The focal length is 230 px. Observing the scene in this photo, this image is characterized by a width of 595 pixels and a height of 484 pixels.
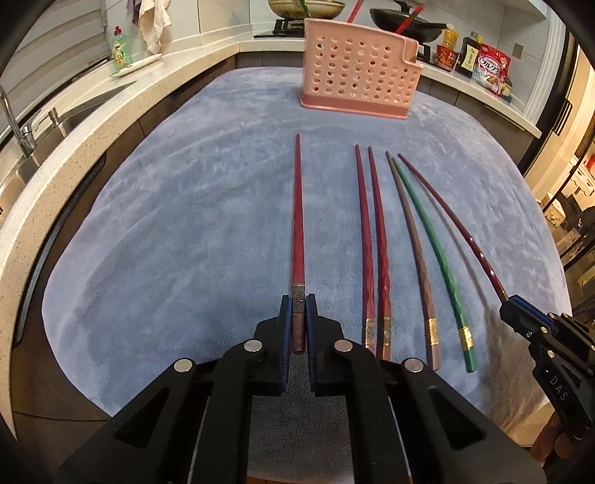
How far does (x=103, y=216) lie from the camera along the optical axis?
0.18 metres

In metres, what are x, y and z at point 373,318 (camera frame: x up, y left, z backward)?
(-0.052, -0.051, -0.144)

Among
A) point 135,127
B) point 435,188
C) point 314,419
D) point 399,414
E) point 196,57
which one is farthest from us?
point 196,57

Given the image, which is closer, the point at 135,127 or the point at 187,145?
the point at 187,145

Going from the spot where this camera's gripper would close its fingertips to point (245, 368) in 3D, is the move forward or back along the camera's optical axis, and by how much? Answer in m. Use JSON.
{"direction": "back", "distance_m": 0.064}

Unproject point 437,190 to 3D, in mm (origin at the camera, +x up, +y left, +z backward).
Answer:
(59, -162, -225)

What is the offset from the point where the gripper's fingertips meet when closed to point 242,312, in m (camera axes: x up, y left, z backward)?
(-0.012, 0.037, -0.015)

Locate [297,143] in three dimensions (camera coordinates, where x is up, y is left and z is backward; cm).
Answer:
(11.4, 0.1, -24.8)

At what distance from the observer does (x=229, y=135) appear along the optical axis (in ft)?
0.83

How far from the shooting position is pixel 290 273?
16.3 cm

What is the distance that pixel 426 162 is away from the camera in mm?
254

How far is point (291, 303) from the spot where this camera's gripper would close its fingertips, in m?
0.01

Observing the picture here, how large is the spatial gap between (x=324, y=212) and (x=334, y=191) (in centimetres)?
2.8

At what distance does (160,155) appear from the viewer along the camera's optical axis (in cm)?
23.3

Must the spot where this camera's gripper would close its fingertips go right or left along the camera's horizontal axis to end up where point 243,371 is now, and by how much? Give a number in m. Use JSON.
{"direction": "left", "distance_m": 0.018}

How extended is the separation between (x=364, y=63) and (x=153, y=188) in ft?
1.03

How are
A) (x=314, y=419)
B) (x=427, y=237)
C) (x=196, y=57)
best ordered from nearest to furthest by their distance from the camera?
(x=314, y=419), (x=427, y=237), (x=196, y=57)

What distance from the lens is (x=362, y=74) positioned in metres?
0.26

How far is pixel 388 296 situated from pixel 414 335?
0.119ft

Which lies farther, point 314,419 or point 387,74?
point 387,74

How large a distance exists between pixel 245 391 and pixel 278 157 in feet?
0.72

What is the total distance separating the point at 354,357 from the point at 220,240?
0.14 metres

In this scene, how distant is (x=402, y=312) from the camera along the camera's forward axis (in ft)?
0.49

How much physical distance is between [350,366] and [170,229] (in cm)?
17.5

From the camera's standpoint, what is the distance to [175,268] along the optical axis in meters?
0.16

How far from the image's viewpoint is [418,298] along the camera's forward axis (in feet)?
0.51
